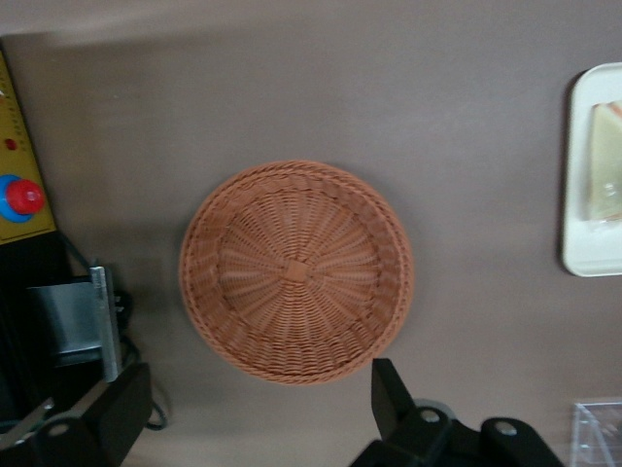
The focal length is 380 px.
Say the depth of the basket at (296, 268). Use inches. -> 20.3 in.
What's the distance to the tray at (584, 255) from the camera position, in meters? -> 0.504 m.
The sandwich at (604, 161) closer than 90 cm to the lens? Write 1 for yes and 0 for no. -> 1
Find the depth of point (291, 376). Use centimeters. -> 51.2 cm.
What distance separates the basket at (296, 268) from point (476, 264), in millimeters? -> 246 mm.
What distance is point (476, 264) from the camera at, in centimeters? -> 51.5 cm.
